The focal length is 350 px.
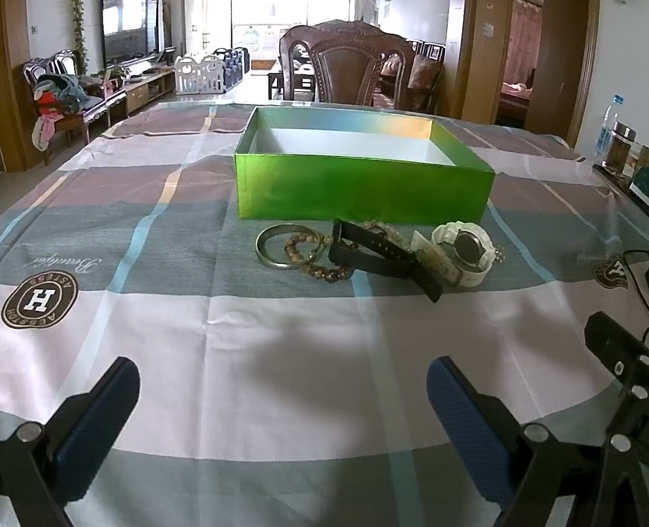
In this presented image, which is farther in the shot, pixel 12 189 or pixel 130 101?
pixel 130 101

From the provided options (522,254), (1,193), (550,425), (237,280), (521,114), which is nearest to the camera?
(550,425)

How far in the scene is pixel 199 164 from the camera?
46.0cm

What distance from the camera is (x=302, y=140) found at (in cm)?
49.9

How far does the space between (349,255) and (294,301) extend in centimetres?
6.1

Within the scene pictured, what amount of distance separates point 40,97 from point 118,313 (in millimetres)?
3091

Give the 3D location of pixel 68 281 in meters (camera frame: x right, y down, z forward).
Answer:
(-0.230, 0.017, 0.255)

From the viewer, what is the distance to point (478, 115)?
6.968 feet

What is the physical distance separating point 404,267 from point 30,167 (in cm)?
342.0

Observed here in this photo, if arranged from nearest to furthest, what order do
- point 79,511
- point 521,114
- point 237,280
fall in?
point 79,511, point 237,280, point 521,114

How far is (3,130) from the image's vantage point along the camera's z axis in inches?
76.52

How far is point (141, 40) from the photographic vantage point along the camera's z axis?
3.733 m

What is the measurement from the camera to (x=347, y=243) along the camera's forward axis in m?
0.305

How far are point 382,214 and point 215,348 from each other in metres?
0.222

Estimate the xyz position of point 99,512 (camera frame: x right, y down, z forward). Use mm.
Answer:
(-116, 137, 123)

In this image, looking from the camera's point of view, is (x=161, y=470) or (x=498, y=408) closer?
(x=498, y=408)

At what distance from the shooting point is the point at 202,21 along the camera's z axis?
4.573 m

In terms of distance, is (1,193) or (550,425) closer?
(550,425)

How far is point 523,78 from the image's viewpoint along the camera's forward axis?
4.413 m

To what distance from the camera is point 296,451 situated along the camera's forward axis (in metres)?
0.177

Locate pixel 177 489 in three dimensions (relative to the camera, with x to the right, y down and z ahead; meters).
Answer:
(-0.075, 0.123, 0.147)

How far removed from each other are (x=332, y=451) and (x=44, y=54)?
12.723 feet

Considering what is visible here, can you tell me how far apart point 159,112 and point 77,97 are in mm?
2464
